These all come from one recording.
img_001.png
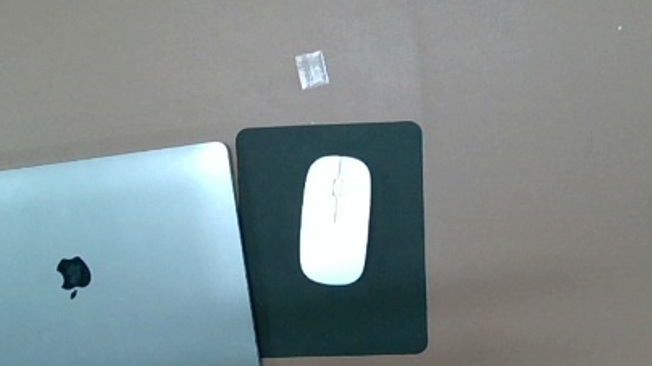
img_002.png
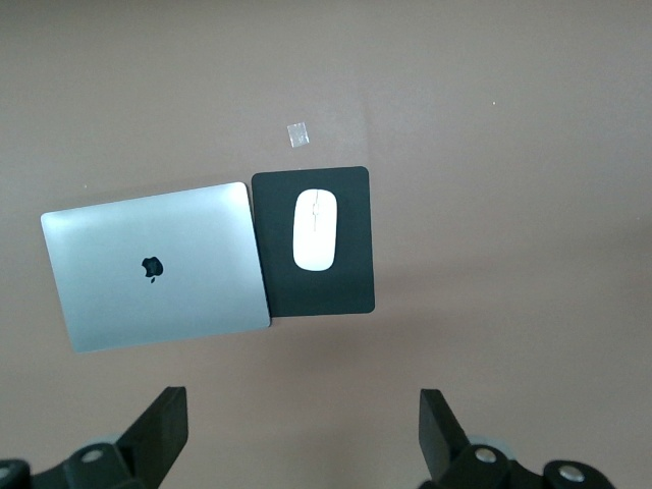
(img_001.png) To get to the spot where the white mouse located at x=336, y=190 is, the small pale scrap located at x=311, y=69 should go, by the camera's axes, 2.1 cm right, 10.5 cm down and 0.4 cm back.
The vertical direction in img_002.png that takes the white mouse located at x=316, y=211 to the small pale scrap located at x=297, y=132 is up.
